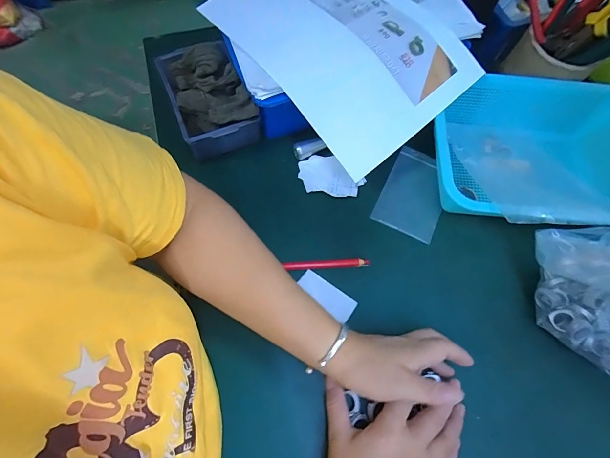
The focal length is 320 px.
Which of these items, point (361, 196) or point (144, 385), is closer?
point (144, 385)

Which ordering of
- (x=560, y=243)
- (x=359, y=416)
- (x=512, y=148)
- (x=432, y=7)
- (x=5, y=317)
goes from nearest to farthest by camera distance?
(x=5, y=317) < (x=359, y=416) < (x=560, y=243) < (x=432, y=7) < (x=512, y=148)

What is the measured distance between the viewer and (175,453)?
216 millimetres

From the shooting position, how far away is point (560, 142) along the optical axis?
0.430 meters

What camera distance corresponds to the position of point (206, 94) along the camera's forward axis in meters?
0.402

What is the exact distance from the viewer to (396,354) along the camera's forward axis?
27.3cm

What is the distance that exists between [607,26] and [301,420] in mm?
550

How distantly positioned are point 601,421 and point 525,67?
0.418 meters

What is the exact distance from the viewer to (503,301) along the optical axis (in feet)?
1.236

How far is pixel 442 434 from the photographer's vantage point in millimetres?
298

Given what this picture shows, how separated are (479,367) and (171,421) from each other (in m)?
0.313

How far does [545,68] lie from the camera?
1.336 ft

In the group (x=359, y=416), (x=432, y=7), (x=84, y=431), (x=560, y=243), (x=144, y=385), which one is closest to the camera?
(x=84, y=431)

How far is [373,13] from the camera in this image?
384 mm

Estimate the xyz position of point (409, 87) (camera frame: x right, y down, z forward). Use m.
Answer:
(0.121, -0.163, 0.372)

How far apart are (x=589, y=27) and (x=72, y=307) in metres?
0.567

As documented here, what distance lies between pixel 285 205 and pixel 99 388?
0.906 feet

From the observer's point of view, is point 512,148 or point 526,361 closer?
point 526,361

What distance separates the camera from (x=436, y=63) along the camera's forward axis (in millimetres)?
378

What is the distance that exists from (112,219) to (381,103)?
308 mm

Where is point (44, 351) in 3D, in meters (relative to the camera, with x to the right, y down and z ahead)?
(-0.116, 0.055, 0.144)

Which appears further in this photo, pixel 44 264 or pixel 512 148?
pixel 512 148

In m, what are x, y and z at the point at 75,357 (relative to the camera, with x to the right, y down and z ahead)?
(-0.111, 0.062, 0.155)
